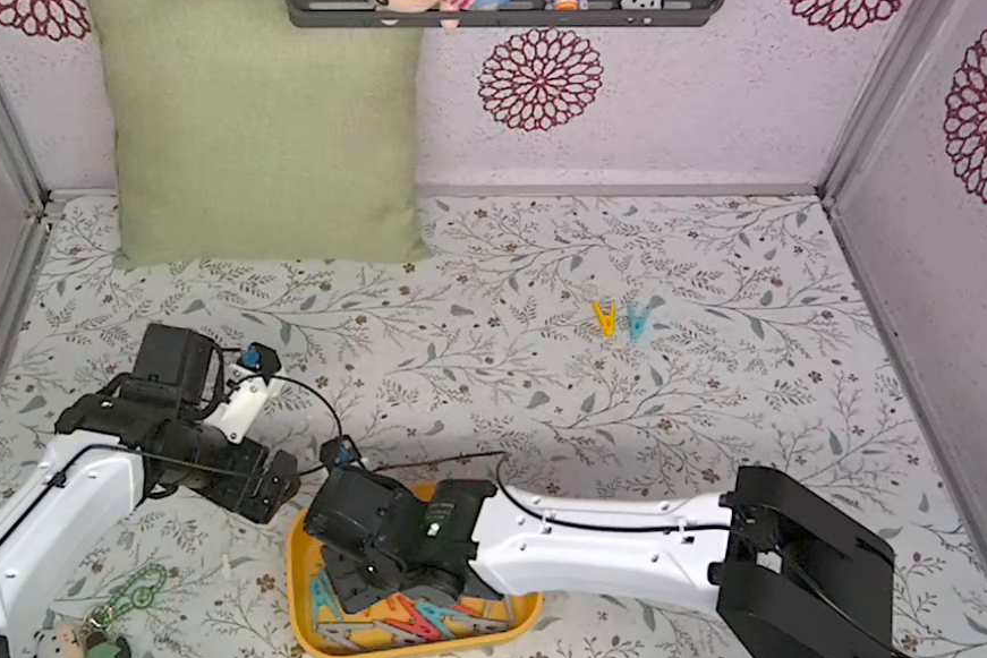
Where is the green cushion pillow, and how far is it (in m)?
(266, 113), 1.000 m
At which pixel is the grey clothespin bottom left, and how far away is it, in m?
(337, 631), 0.836 m
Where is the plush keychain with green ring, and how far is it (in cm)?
(85, 643), 82.5 cm
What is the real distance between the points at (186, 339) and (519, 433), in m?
0.451
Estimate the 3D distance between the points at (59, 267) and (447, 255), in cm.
53.7
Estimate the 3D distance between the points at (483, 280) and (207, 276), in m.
0.374
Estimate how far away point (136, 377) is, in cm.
69.0
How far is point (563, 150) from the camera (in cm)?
125.0
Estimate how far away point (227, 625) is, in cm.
85.3
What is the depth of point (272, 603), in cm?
86.7
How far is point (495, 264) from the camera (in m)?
1.161
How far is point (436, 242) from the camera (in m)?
1.186
